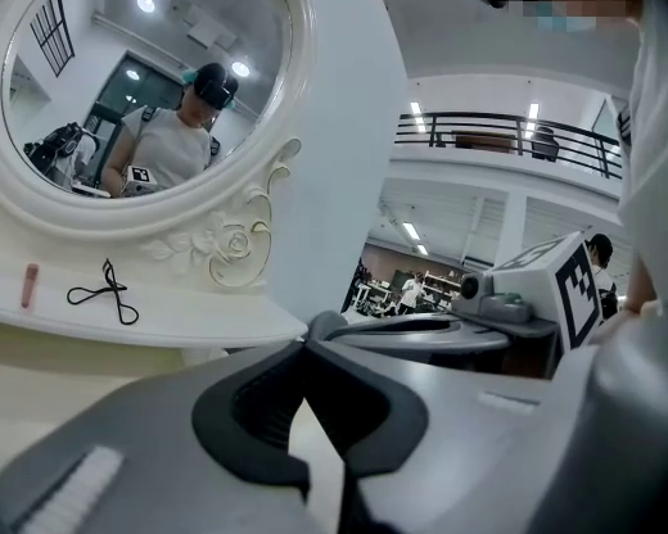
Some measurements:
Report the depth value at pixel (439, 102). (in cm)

Roughly 270.9 cm from the viewpoint.

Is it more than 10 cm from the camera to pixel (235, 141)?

Yes.

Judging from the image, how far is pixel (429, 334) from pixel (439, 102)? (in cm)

Looks like 446.9 cm.

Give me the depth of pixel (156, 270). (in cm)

I'd estimate 20.8 cm.

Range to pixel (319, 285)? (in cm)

Pixel (319, 285) sits about 61.2 cm away.

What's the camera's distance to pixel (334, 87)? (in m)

Somewhere near 0.395 m.

